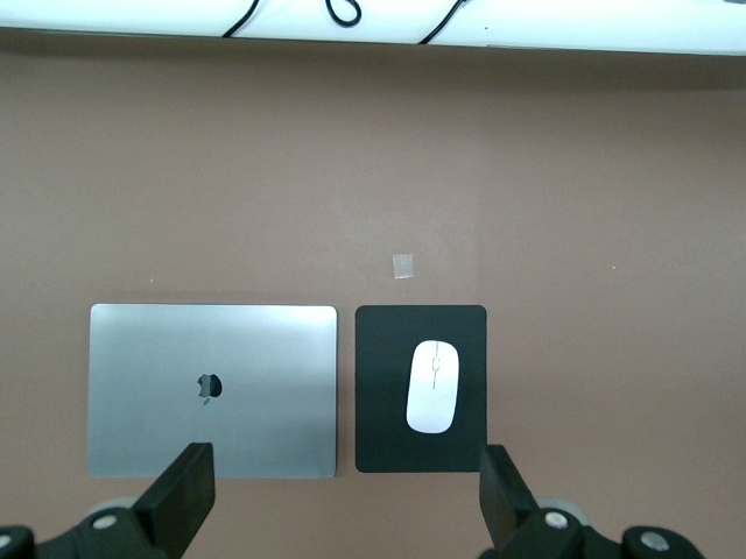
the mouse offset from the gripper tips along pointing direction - 388 millimetres
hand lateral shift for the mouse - Right: 81 millimetres
